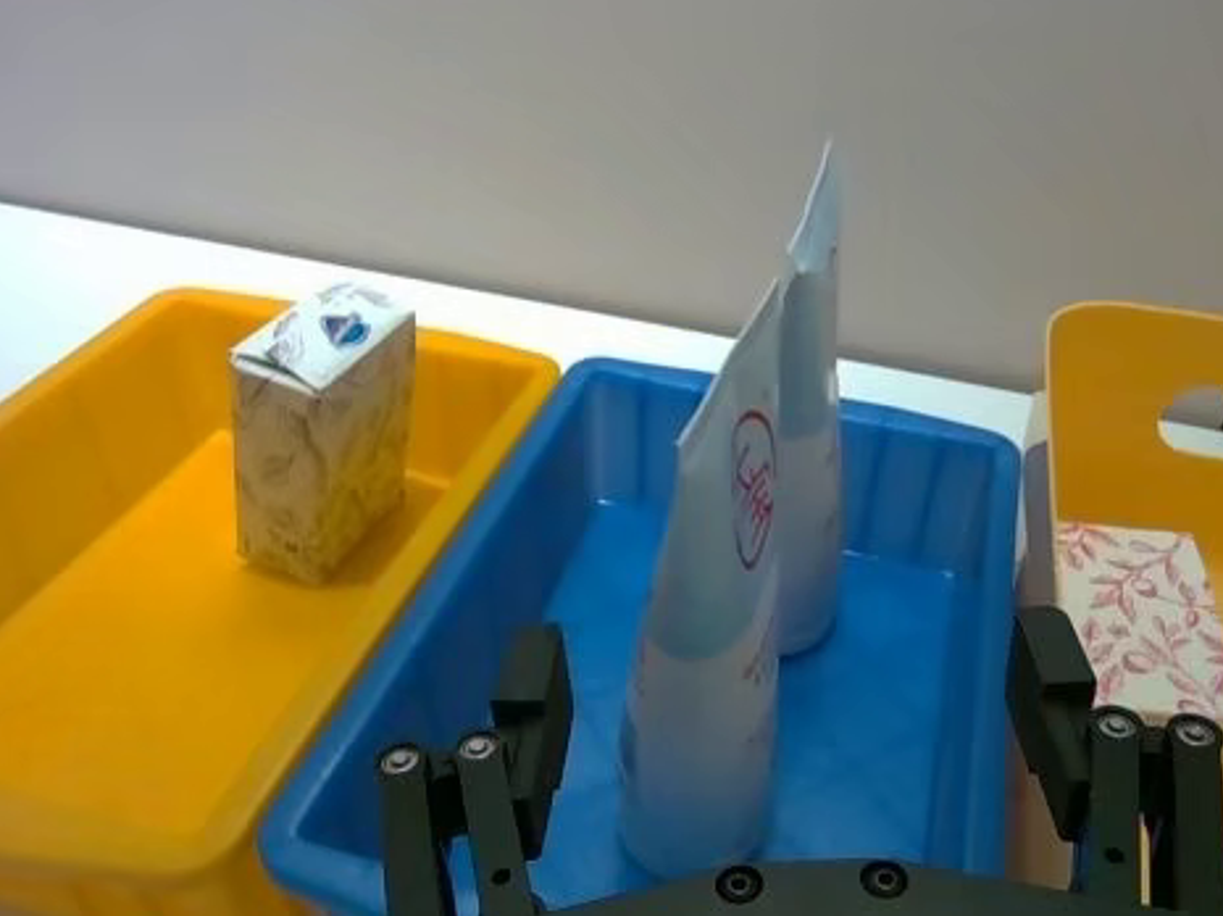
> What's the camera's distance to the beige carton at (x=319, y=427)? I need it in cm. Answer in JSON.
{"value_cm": 34.2}
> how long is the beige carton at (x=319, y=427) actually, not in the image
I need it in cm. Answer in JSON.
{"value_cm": 10.9}
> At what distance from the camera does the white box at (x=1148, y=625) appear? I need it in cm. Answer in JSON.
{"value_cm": 38.2}
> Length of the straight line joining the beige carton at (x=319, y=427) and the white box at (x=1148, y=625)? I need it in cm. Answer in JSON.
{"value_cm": 30.1}
